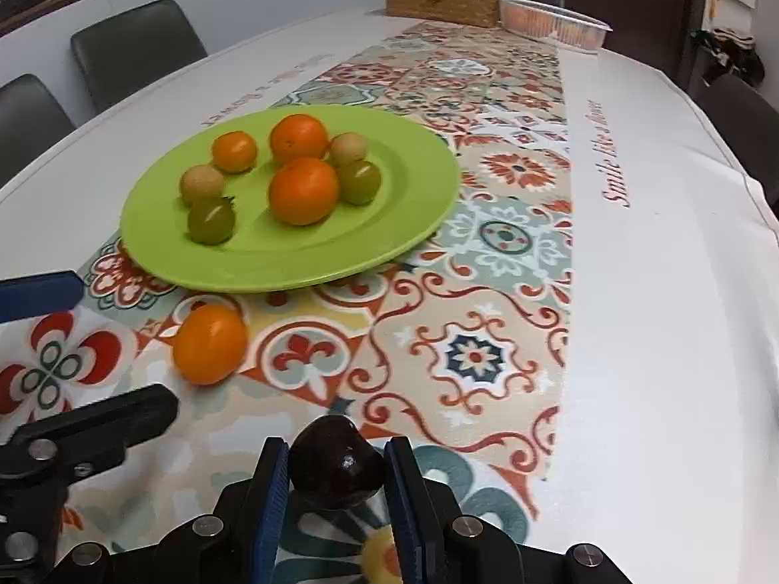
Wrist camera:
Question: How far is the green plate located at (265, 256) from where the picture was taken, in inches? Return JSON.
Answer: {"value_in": 8.1}

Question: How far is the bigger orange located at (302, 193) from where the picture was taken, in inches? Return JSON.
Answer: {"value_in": 8.2}

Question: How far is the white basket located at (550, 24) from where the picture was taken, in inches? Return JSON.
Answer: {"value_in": 22.8}

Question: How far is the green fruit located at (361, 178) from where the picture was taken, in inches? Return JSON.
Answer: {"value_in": 8.8}

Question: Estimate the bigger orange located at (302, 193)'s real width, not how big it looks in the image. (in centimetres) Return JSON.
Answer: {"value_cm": 3.9}

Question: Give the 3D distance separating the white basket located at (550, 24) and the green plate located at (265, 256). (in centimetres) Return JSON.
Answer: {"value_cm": 86.0}

